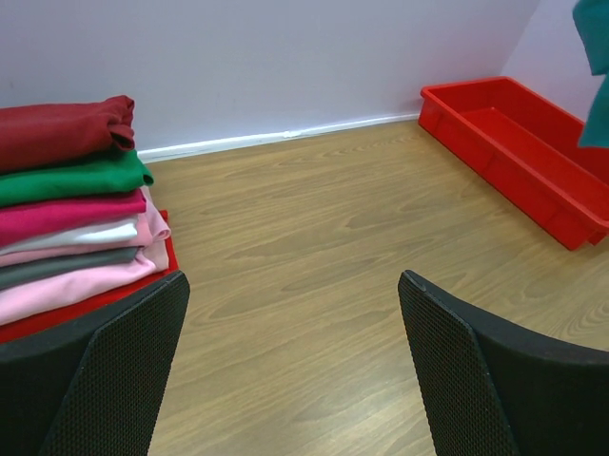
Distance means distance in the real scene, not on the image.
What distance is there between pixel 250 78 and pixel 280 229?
271 millimetres

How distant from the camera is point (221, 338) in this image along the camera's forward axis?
1.385 feet

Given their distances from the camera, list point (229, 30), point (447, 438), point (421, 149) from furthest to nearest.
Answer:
point (421, 149)
point (229, 30)
point (447, 438)

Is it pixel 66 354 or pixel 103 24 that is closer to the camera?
pixel 66 354

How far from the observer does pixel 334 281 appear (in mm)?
500

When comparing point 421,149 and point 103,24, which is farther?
point 421,149

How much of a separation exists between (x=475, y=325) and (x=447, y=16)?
793 mm

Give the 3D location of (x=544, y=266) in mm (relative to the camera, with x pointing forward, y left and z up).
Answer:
(579, -373, -53)

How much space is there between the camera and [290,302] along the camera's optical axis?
468 mm

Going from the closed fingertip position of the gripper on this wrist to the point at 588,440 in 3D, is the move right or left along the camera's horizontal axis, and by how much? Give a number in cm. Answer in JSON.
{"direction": "right", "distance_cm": 4.8}

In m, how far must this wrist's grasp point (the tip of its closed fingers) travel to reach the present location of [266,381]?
0.287

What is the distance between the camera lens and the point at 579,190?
73.4 centimetres

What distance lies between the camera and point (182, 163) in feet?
2.034

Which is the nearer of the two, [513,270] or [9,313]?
[9,313]

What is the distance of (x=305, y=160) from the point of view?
2.217ft

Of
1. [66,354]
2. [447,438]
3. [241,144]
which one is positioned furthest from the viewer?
[241,144]

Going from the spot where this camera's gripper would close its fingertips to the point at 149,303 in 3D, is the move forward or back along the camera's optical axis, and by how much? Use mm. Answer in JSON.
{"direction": "back", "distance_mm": 35}

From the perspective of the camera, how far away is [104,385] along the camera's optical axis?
89 mm

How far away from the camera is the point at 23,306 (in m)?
0.358

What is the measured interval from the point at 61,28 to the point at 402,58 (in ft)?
1.883

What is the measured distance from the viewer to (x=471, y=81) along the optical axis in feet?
2.777

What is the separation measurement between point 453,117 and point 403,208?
0.798ft

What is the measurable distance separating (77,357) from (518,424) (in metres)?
0.088

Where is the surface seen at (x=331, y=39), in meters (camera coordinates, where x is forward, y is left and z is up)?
(0.637, -0.042, 0.333)

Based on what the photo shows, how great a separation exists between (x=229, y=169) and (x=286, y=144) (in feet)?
0.432

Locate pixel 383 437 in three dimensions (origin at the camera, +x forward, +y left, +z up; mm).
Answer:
(376, -77, -209)

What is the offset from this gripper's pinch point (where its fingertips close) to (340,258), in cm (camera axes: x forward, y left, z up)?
(38.0, -5.3, -1.9)
